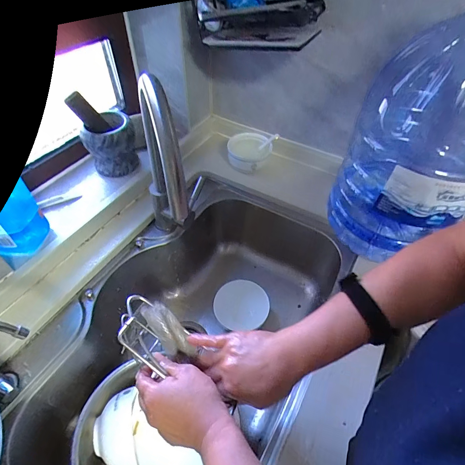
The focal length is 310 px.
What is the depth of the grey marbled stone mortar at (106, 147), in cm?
72.2
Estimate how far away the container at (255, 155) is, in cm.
81.7
